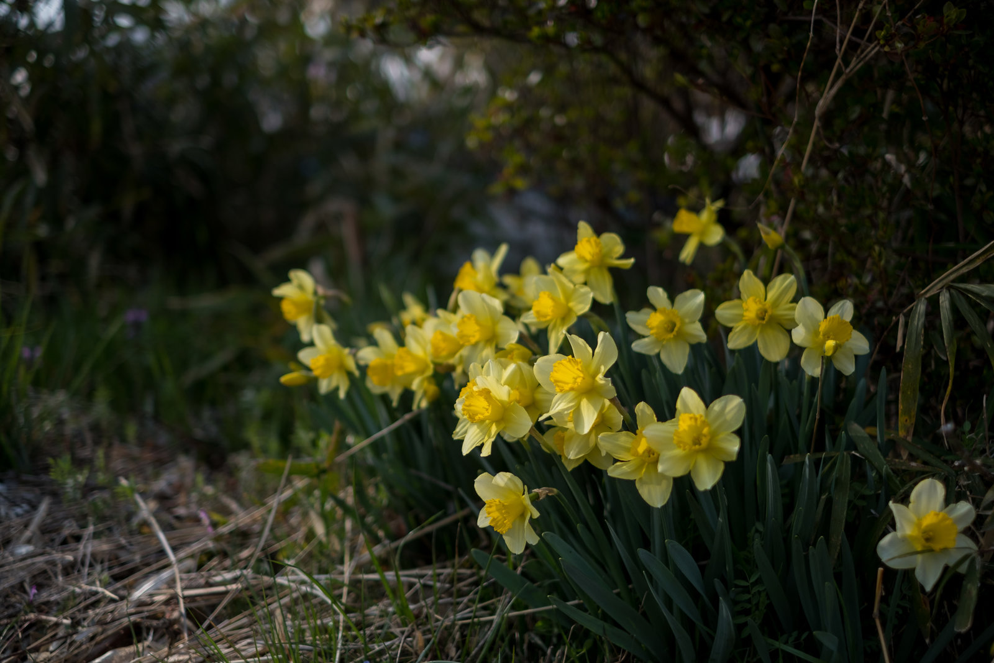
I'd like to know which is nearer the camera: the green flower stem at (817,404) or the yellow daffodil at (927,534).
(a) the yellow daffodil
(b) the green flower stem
a
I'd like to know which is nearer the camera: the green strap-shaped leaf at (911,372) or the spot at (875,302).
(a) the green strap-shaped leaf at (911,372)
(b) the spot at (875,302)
a
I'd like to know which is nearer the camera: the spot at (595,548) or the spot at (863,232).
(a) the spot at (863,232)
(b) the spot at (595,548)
b
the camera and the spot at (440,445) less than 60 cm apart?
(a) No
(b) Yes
a
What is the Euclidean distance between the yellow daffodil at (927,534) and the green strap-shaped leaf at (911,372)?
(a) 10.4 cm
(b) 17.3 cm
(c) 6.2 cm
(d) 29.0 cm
b
